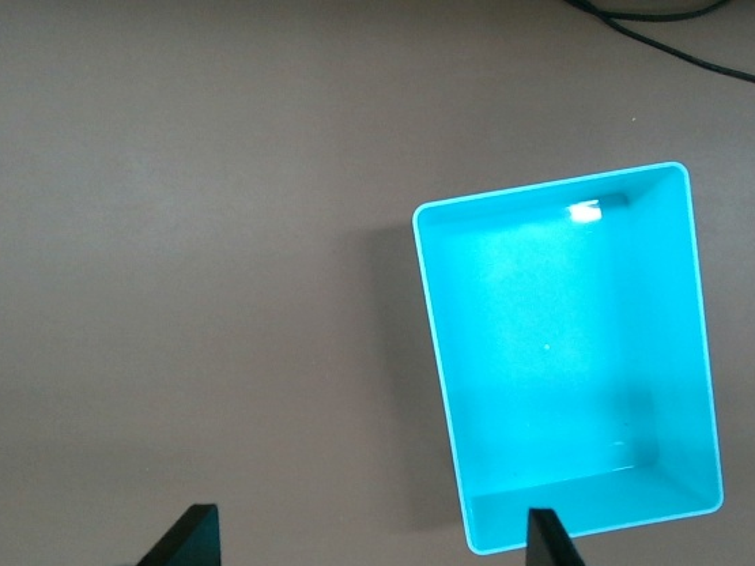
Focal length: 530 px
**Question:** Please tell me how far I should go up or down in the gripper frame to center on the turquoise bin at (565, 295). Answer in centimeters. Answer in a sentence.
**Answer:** The up/down move of the end effector in its own frame that lines it up with the turquoise bin at (565, 295) is 4.8 cm up.

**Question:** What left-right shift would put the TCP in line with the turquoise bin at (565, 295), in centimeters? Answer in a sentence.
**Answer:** The left-right offset of the turquoise bin at (565, 295) with respect to the end effector is 17.5 cm to the right.

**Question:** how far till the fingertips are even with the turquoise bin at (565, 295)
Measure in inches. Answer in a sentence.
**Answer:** The forward offset of the turquoise bin at (565, 295) from the gripper's fingertips along the tool axis is 15.7 in.

